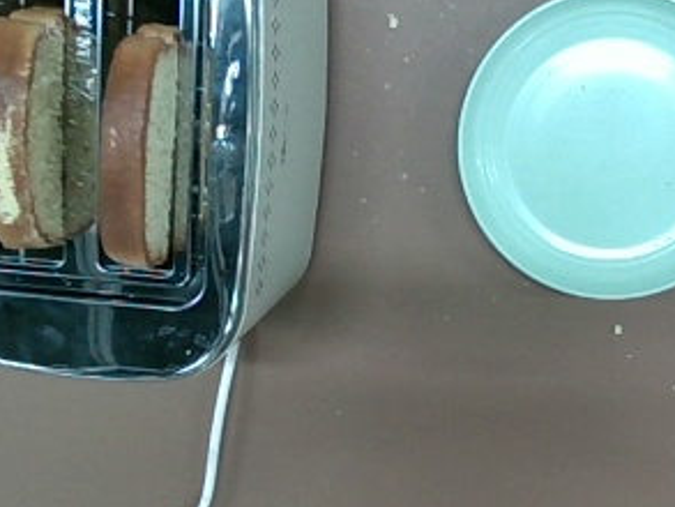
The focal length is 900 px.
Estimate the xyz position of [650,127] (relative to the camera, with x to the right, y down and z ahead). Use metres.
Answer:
(0.201, -0.081, 0.551)

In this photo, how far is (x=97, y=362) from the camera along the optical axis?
458 mm

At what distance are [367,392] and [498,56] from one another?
246 mm

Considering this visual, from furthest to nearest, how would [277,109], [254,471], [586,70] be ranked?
[254,471]
[586,70]
[277,109]

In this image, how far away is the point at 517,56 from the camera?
0.55 meters

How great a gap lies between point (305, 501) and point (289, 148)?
28.1 centimetres

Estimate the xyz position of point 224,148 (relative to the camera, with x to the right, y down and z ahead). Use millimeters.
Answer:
(-50, -48, 427)

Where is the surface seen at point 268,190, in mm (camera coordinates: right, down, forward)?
(-33, -32, 461)

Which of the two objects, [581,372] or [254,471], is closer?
[581,372]

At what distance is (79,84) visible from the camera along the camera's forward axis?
43.1cm

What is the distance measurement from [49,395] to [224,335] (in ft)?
0.89

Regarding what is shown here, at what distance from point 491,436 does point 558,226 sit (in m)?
0.16

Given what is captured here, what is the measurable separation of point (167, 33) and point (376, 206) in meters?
0.22

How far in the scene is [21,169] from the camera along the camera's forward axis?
1.310ft

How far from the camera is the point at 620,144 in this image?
0.56 meters

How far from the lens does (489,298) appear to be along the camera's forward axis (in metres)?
0.60

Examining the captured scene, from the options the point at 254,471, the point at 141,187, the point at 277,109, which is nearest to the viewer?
the point at 141,187

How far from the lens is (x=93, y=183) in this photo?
443 millimetres

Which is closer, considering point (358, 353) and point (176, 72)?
point (176, 72)

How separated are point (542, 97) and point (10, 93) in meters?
0.31

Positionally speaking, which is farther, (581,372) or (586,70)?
(581,372)

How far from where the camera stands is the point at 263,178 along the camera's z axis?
44.8 cm

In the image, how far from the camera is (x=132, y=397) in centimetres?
65.9
